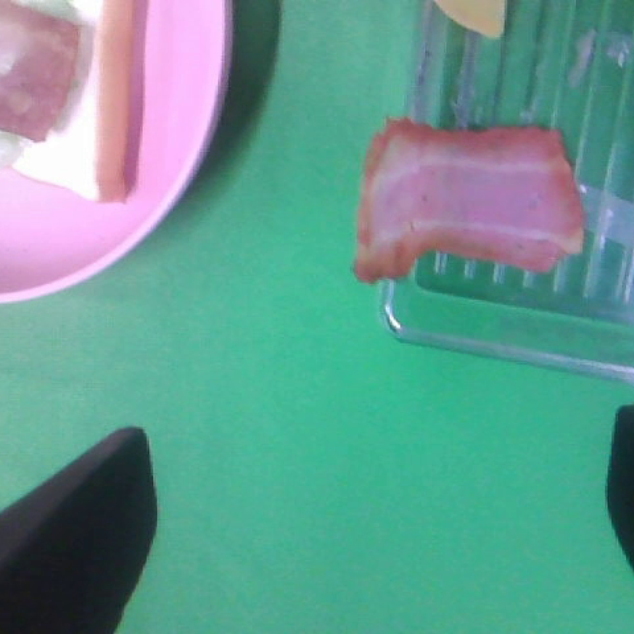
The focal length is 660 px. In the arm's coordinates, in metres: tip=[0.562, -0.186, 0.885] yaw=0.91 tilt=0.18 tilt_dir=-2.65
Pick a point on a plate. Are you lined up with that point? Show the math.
Plate: pixel (23, 238)
Spot straight below the gripper: (419, 273)
Offset right in the image ~ -0.155 m
Offset up in the image ~ 0.007 m
Image right, in the arm's axes = (cos(yaw), sin(yaw)) = (cos(0.91), sin(0.91)) = (0.614, 0.790)
Image up, in the arm's axes = (-sin(yaw), cos(yaw)) = (-0.790, 0.614)
Move = offset right * image right + offset up * image up = -0.155 * (0.614, 0.790) + 0.007 * (-0.790, 0.614) = (-0.101, -0.118) m
Target = tip + move = (0.562, -0.186) + (-0.101, -0.118) = (0.461, -0.304) m
Length of the move = sqrt((-0.101)**2 + (-0.118)**2) = 0.155 m
Lined up (within 0.02 m)? 0.155 >= 0.02, so no
